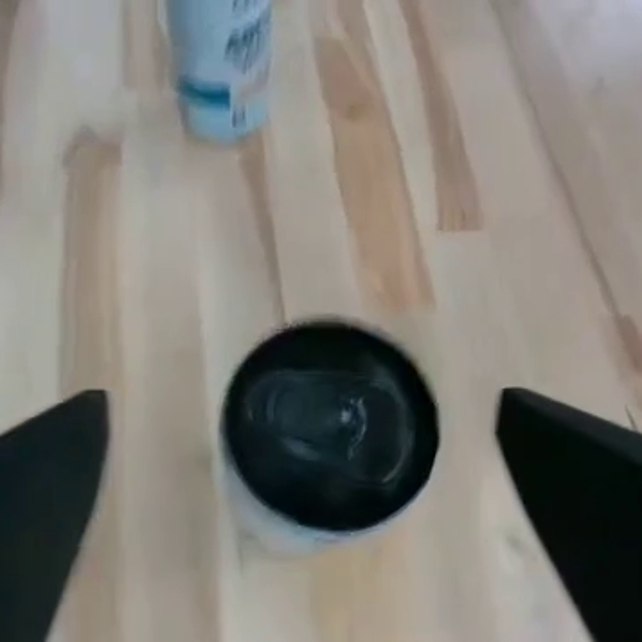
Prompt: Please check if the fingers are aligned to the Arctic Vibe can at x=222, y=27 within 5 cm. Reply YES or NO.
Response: NO

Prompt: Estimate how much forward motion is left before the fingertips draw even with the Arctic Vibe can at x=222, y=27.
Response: 0.231 m

